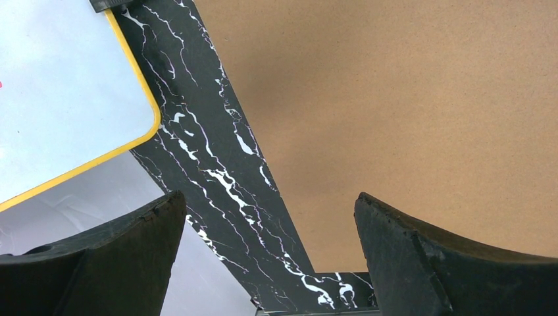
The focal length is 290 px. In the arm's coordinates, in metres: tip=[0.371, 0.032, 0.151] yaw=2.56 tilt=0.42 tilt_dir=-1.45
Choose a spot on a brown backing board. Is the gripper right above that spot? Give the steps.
Brown backing board: at (398, 92)
Spot straight below the gripper: (311, 106)
Error right in the image ≈ 0.070 m
Error up in the image ≈ 0.020 m
Image right, in the arm's axes = (cos(yaw), sin(yaw)) = (cos(2.56), sin(2.56)) = (-0.836, 0.549)
Image up, in the arm's axes = (-sin(yaw), cos(yaw)) = (-0.549, -0.836)
Move = error right · image right + error up · image up = 0.070 · (-0.836, 0.549) + 0.020 · (-0.549, -0.836) = (-0.070, 0.022) m
New position = tip + move = (0.371, 0.032) + (-0.070, 0.022) = (0.301, 0.054) m
Length of the move = √((-0.070)² + 0.022²) = 0.073 m
Lined up (within 0.02 m)? 0.073 ≥ 0.02, so no
